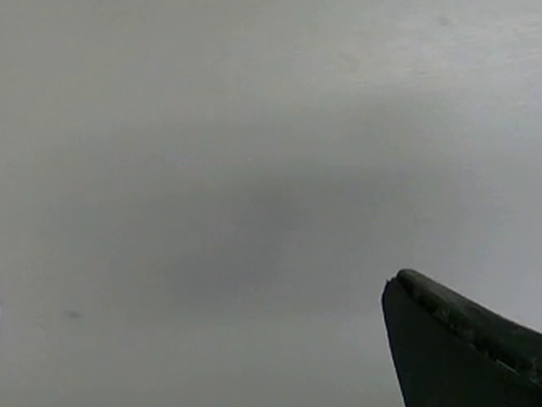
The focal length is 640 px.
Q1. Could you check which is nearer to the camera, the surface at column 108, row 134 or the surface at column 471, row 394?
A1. The surface at column 471, row 394 is nearer the lens.

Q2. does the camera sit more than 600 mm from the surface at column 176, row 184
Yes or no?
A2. no

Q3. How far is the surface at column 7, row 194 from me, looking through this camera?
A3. Roughly 476 mm from the viewpoint.

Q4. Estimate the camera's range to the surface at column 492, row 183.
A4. Approximately 420 mm.

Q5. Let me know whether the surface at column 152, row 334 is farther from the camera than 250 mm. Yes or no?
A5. yes

